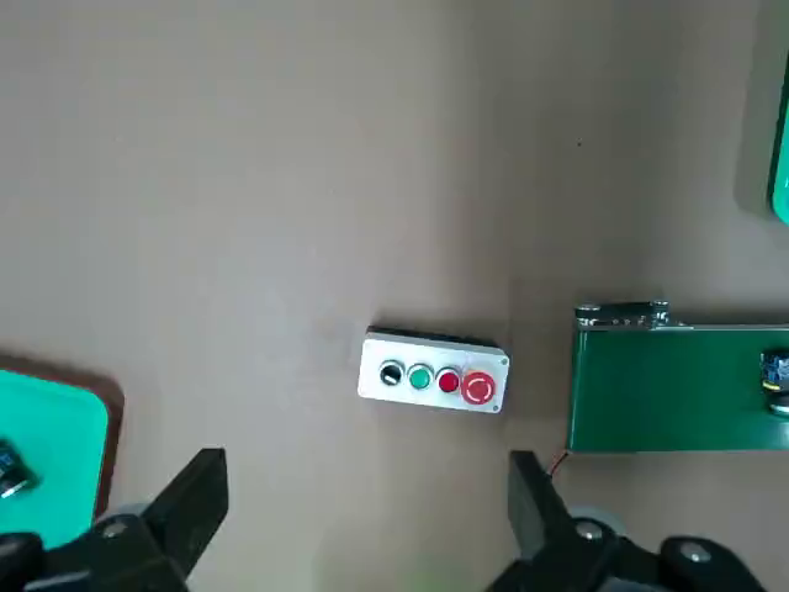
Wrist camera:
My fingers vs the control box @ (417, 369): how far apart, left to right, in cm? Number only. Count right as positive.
+2.5
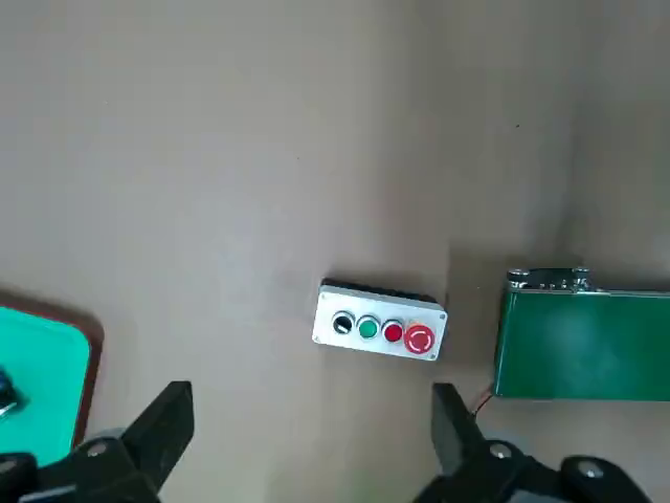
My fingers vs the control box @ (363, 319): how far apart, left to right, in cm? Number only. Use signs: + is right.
+3.7
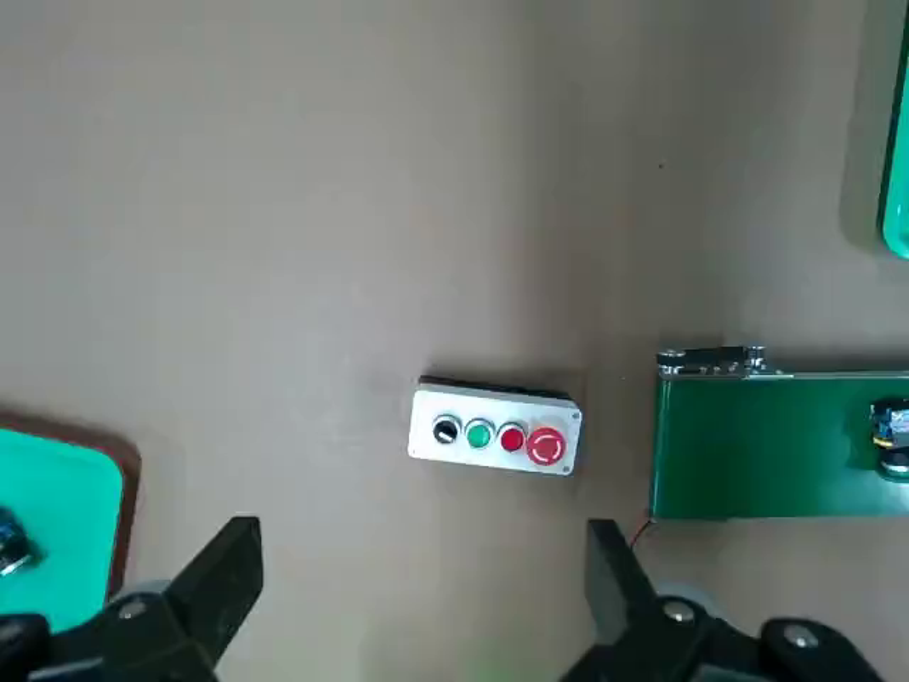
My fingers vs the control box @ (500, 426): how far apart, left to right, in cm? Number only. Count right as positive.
+4.5
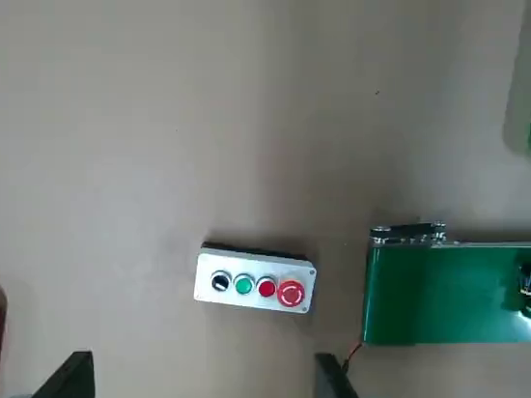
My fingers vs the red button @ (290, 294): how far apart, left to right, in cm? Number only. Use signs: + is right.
+9.0
